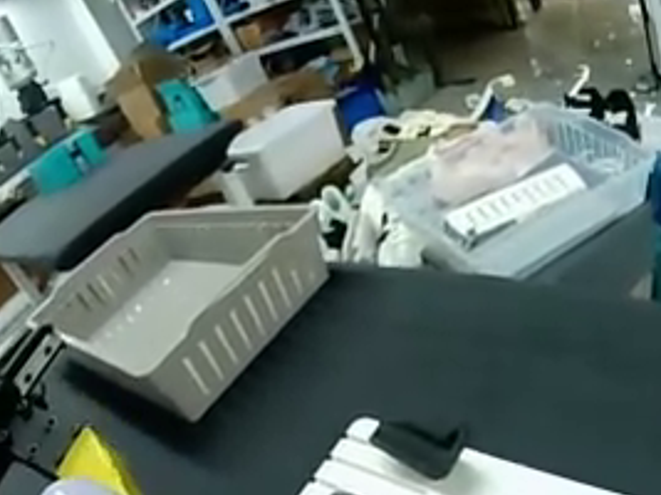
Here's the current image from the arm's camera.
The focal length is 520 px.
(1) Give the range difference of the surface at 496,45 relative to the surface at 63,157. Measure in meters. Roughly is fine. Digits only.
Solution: 2.4
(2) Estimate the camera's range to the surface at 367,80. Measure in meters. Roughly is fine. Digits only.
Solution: 3.4
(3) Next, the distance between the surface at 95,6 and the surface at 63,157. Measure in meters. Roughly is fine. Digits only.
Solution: 3.4
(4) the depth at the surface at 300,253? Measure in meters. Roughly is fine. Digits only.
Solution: 0.5
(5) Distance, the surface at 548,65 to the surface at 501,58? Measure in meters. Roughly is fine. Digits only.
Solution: 0.5
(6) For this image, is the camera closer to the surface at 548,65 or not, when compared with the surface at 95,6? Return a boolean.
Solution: True
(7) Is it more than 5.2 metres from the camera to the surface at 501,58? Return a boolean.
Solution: False
